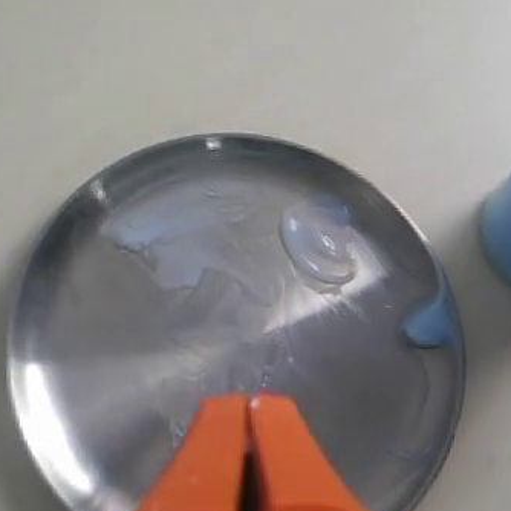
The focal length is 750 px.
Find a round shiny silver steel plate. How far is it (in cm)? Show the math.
Location: (164, 297)
Edges: (9, 335), (458, 324)
Size in the image = sqrt((458 - 9)**2 + (335 - 324)**2) = 449 px
True size ~ 25.8 cm
Depth = focal length * true size / size in the image = 750 * 25.8 / 449 = 43.1 cm
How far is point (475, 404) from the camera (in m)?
0.444
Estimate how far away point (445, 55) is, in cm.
52.6
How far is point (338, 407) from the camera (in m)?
0.435
